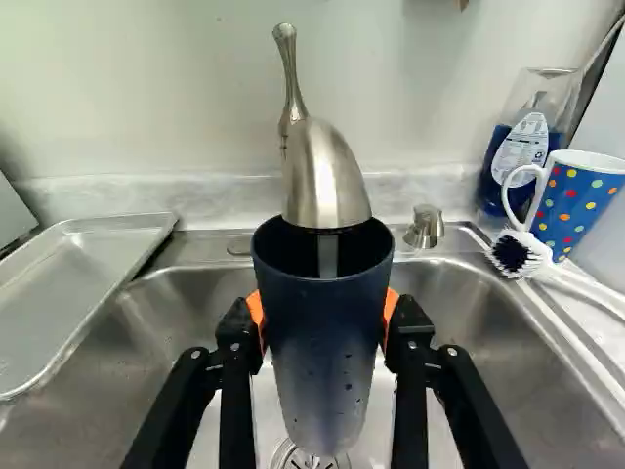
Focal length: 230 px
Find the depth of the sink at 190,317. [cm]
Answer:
38.9 cm
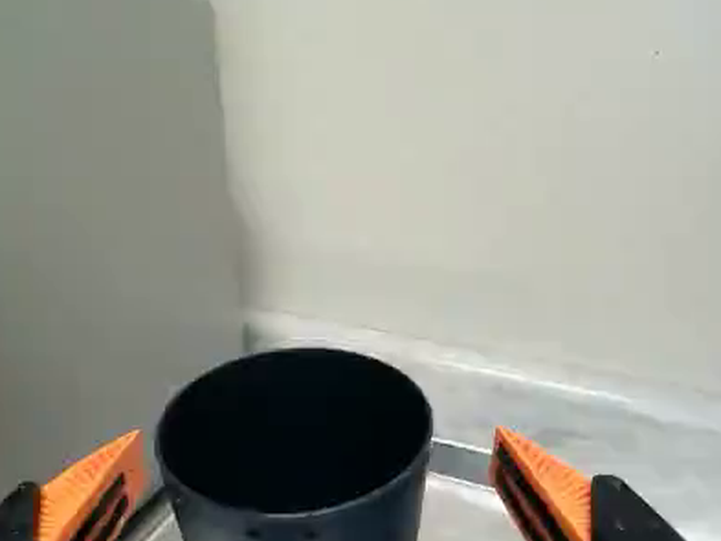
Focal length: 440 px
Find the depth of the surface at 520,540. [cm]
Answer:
27.2 cm
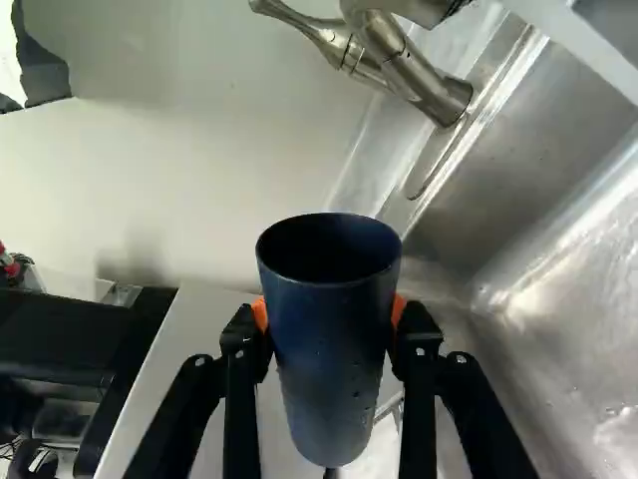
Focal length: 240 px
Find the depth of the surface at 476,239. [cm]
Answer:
36.4 cm
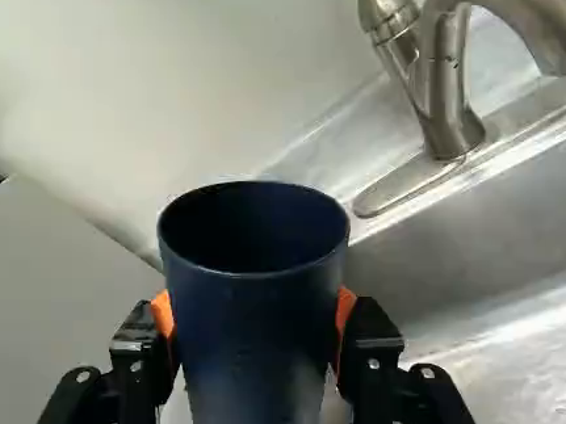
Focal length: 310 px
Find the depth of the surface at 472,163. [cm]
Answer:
34.3 cm
